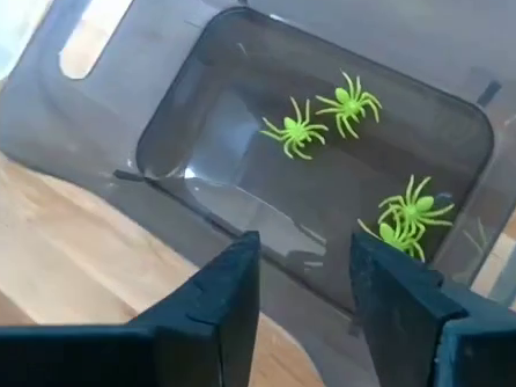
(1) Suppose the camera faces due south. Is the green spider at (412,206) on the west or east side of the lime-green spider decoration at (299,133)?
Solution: west
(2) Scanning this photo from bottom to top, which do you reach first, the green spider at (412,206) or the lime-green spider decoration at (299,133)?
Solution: the green spider
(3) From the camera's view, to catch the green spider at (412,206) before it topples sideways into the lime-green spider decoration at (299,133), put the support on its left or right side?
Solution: left
